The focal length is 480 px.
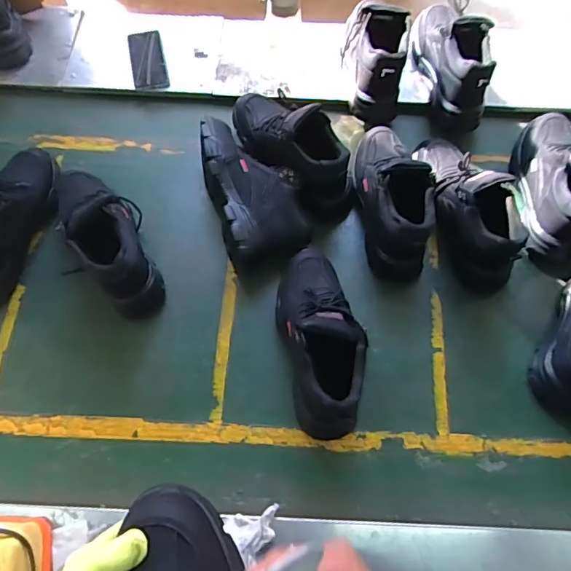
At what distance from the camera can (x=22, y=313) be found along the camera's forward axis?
2.744 feet

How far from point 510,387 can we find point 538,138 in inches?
20.08

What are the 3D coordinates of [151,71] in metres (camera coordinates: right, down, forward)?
(-0.288, -0.461, 1.042)

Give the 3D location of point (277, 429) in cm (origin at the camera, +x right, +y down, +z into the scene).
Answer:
(-1.2, 23.1, 77.6)

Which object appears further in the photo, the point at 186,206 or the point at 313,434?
the point at 186,206

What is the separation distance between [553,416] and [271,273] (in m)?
0.539

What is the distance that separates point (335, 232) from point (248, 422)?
39.0 centimetres

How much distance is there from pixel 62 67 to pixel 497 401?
3.562 ft

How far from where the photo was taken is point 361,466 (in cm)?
75.7

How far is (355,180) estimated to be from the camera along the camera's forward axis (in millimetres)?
929

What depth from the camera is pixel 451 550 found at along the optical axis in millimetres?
689

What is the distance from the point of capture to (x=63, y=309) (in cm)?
83.3

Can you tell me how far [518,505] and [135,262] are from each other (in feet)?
2.311

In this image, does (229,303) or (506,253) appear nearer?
(506,253)

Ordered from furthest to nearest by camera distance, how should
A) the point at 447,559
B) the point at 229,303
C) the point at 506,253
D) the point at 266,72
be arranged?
the point at 266,72 > the point at 229,303 > the point at 506,253 > the point at 447,559

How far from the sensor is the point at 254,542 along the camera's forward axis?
0.665 meters

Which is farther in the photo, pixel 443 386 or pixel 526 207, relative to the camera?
pixel 526 207

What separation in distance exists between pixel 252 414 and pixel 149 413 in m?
0.168

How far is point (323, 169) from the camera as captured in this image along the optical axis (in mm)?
836

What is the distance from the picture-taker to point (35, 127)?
1.046 m

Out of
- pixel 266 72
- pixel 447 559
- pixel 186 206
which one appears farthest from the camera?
pixel 266 72

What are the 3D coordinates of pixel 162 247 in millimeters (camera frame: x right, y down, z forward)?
(-232, -71, 913)

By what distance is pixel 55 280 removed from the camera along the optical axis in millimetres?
842
